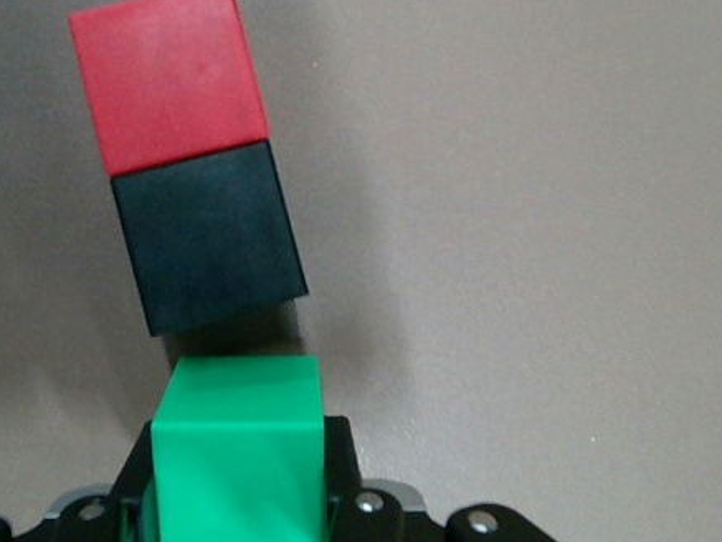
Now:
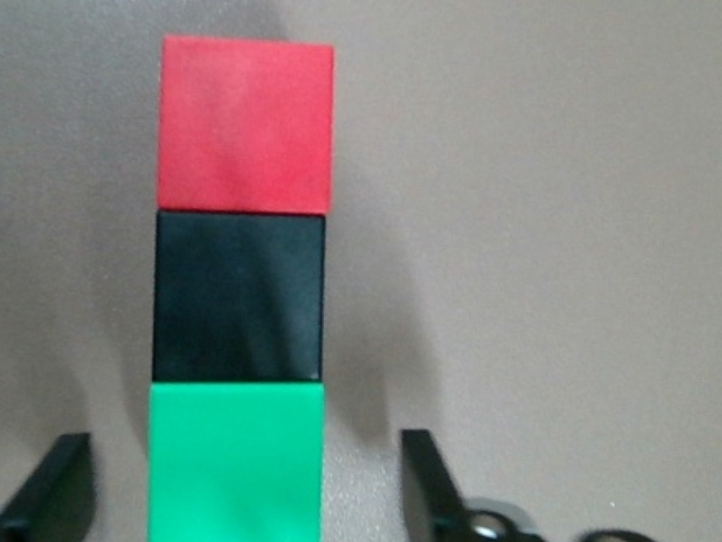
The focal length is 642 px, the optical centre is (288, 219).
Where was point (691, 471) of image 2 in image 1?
[673, 410]
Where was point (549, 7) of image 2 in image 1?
out of view
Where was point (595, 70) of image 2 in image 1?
[595, 12]
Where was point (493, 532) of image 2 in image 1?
on the gripper
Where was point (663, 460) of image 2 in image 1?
[646, 397]
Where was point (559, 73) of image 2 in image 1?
[558, 14]
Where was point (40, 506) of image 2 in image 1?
on the gripper
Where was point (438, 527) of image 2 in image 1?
on the gripper
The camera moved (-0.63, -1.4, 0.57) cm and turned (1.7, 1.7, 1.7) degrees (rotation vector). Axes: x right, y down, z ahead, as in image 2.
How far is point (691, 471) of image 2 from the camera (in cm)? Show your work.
Same point in image 1: (673, 410)
Lens distortion: small
Without the rotation = (673, 410) rotated by (-1.7, -1.7, -1.7) degrees = (657, 416)
Shift in y = 416 - 471 = -55 px
Pixels from centre = 416 - 219 = 197 px
Depth = (focal length * move down - pixels from centre * move ahead) / shift = (642 * (-1.4) - 197 * 0.57) / (-55) = (-898.8 - 112.29) / (-55) = -1011.09 / (-55) = 18.4 cm
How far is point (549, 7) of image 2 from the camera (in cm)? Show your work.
Same point in image 1: out of view, so can't triangulate
Estimated depth ≈ 17.7 cm
